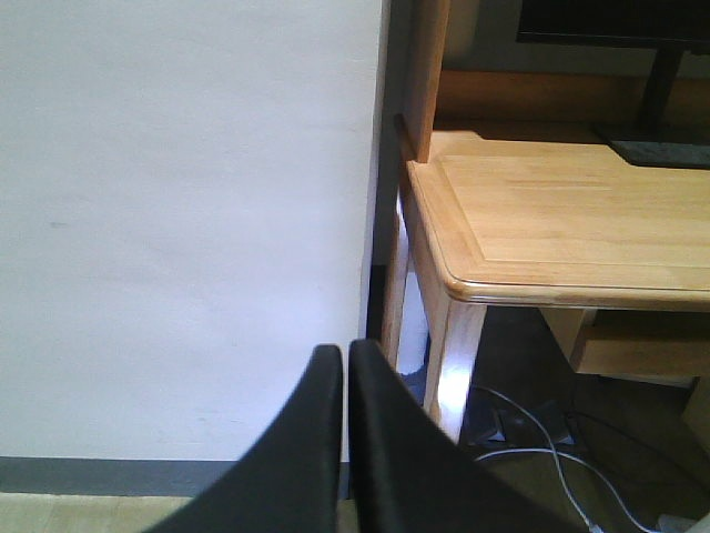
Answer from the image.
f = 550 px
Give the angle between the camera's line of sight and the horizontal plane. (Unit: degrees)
Roughly 33°.
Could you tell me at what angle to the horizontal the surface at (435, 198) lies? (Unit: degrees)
Roughly 0°.
